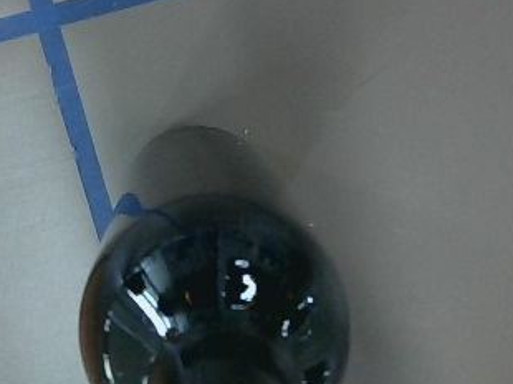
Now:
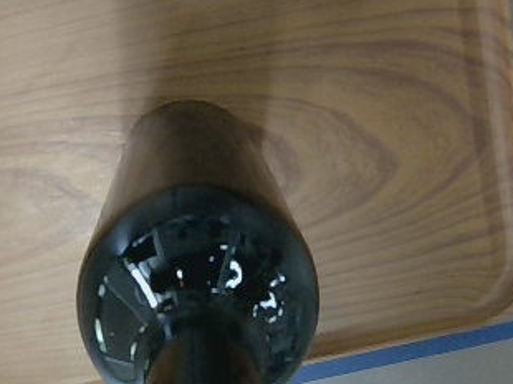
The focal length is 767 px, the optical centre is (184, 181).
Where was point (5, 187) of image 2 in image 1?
out of view
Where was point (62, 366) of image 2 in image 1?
out of view
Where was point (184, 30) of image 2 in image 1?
out of view
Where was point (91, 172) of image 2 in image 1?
out of view
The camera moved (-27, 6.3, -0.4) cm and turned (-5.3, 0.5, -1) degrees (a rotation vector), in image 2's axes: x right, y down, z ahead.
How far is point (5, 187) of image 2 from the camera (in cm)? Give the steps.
Same point in image 1: out of view, so can't triangulate
Depth by eye: about 38.0 cm
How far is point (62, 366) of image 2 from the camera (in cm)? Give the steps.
Same point in image 1: out of view, so can't triangulate
Depth by eye: about 41.1 cm
